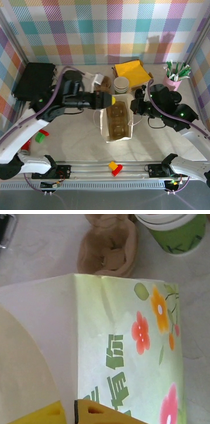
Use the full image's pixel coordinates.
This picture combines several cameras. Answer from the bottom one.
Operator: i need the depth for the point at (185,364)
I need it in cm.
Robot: ~34.6cm
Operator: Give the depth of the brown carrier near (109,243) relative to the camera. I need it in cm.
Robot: ~42.5cm
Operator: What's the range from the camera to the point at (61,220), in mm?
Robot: ~535mm
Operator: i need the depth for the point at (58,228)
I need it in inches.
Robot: ~21.0in
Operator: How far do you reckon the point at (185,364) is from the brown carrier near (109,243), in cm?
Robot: ~24.2cm
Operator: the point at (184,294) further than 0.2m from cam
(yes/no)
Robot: yes
